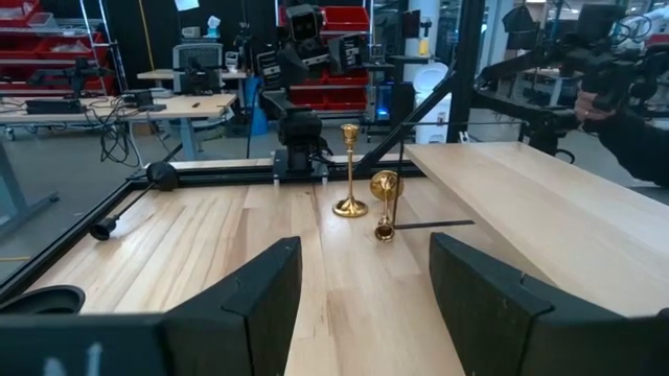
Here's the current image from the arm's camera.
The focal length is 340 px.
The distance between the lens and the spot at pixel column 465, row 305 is 3.2in.
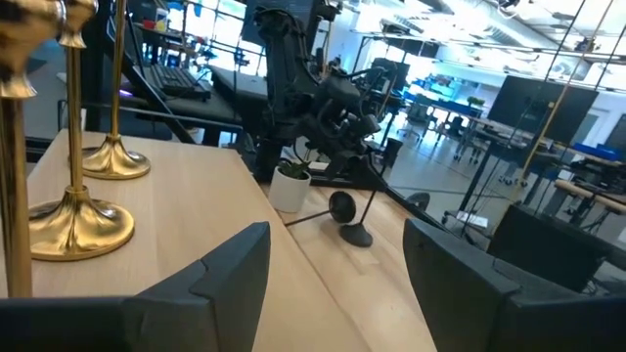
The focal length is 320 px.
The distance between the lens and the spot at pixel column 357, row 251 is 23.0in.
